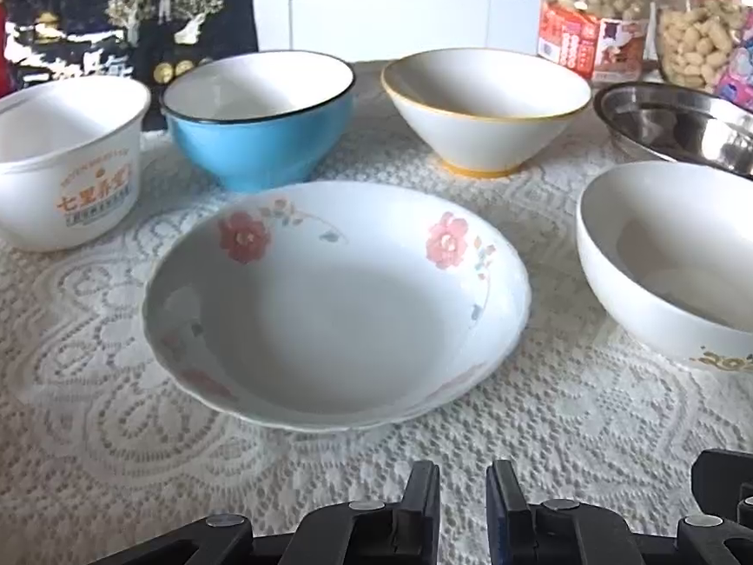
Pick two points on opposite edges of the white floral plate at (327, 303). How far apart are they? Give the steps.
True size ≈ 18.5 cm
Edge pixels: (142, 306), (529, 306)
Size in the image = 529 - 142 = 387 px
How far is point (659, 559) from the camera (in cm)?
9.0
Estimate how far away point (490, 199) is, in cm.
45.0
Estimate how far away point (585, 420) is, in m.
0.305
